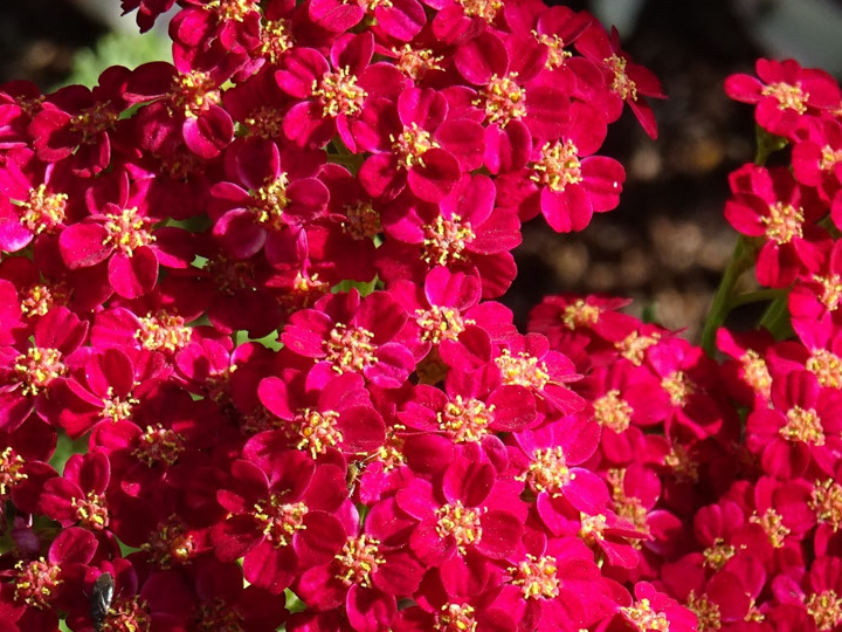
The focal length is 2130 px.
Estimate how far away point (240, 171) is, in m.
0.177
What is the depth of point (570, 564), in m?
0.171
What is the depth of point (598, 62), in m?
0.188
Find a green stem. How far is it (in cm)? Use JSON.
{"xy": [726, 290], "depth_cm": 20.6}
